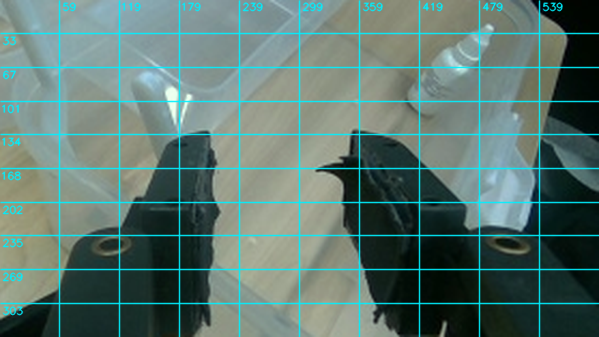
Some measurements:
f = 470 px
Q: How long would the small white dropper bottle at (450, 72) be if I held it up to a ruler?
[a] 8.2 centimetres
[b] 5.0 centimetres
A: [a] 8.2 centimetres
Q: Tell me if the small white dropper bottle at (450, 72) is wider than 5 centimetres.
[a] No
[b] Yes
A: [a] No
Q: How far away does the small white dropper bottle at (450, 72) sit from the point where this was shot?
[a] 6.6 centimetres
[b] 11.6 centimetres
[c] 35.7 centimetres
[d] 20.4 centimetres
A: [c] 35.7 centimetres
